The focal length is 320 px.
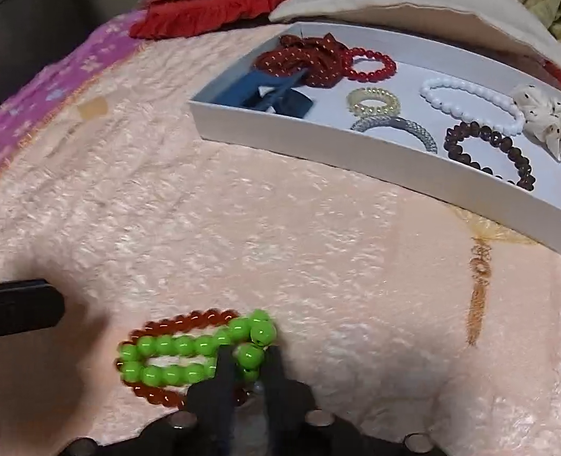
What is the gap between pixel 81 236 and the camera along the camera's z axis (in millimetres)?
182

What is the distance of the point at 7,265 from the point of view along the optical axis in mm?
175

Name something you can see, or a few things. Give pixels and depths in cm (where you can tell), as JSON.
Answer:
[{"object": "cream pillow", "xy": [422, 0]}, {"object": "green bead bracelet", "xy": [185, 358]}, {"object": "red bead bracelet", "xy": [185, 321]}, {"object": "white tray", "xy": [343, 140], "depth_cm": 17.6}, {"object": "blue clip", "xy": [264, 95], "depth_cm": 23.2}]

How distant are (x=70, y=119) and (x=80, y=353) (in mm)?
310

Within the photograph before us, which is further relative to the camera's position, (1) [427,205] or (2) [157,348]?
(1) [427,205]

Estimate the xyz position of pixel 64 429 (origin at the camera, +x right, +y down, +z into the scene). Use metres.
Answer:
(-0.099, 0.092, 0.104)

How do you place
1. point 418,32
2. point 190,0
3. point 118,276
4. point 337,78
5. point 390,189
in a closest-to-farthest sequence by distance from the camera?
1. point 118,276
2. point 390,189
3. point 337,78
4. point 418,32
5. point 190,0

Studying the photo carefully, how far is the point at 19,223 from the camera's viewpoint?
0.666 feet

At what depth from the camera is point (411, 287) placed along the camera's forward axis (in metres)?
0.140

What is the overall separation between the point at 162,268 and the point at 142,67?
351mm

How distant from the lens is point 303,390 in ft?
0.291

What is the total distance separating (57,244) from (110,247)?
0.050 metres

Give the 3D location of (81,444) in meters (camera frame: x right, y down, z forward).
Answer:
(-0.045, 0.049, 0.052)

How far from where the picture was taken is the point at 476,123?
205 mm

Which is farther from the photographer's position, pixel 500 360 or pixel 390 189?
pixel 390 189

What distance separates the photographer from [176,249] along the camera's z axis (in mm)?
167

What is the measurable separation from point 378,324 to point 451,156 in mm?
128

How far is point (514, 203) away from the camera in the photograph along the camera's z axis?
14.2 cm
